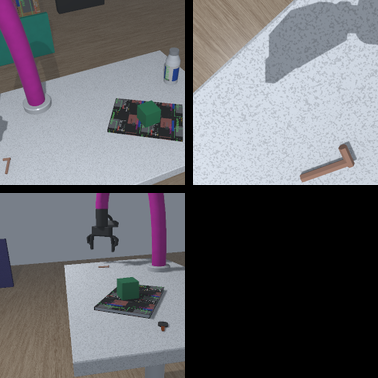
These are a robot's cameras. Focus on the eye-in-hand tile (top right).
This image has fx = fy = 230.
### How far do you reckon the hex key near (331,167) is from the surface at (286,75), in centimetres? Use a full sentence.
The actual distance between the hex key near (331,167) and the surface at (286,75) is close to 8.8 centimetres.

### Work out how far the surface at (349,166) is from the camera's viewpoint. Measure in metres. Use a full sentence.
The surface at (349,166) appears at a camera distance of 0.189 metres.

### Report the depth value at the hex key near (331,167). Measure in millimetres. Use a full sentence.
The camera is separated from the hex key near (331,167) by 191 millimetres.

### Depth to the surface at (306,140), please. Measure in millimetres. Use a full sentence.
From the lens, the surface at (306,140) is about 191 millimetres away.

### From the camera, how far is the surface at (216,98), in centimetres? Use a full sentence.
The distance between the lens and the surface at (216,98) is 18.3 centimetres.

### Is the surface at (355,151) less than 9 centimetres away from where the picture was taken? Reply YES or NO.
NO.

